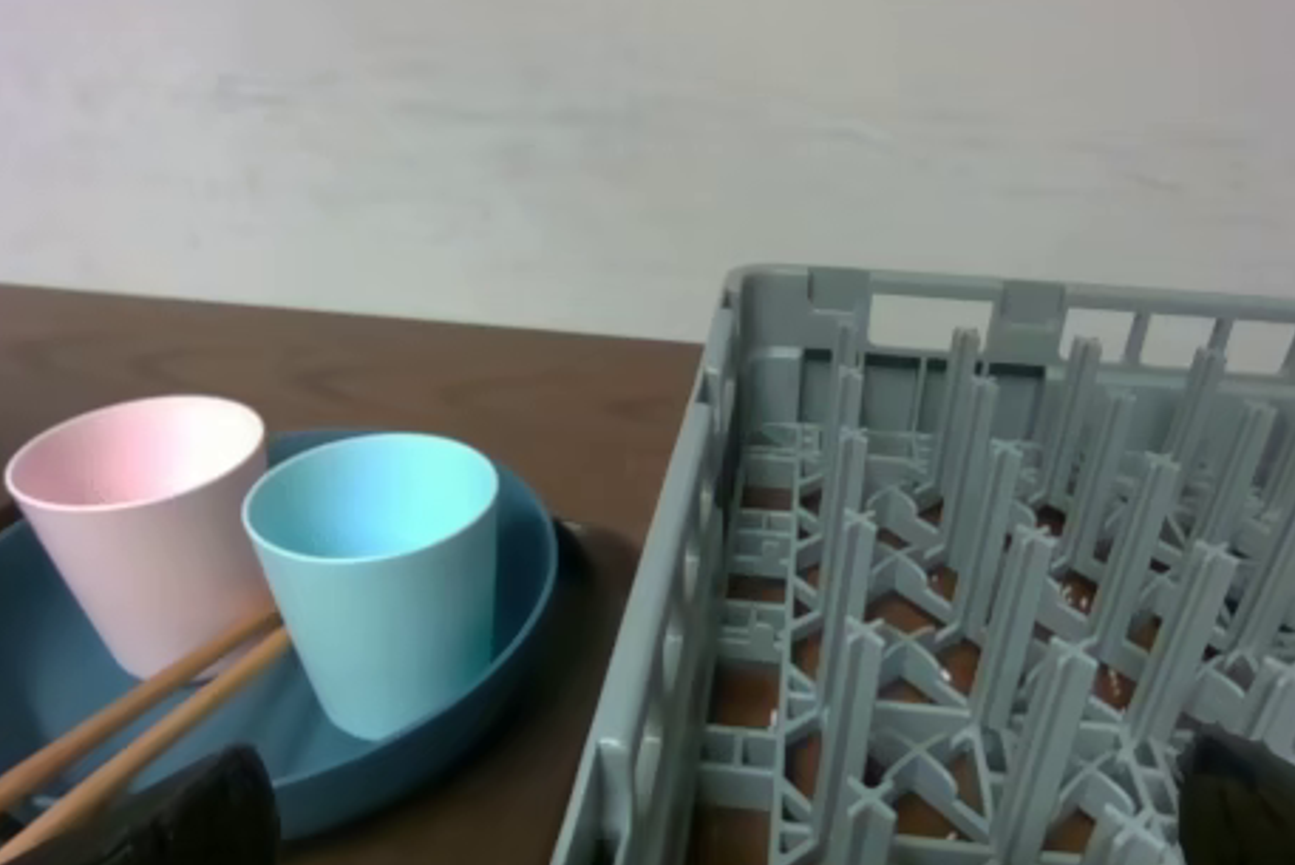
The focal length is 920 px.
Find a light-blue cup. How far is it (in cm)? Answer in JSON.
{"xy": [372, 511], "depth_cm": 31.4}
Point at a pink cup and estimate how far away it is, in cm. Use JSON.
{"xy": [154, 545], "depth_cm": 28.6}
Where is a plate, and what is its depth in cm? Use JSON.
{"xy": [9, 670], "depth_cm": 30.6}
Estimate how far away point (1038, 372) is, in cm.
44.9
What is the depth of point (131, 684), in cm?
32.4
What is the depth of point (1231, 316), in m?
0.416
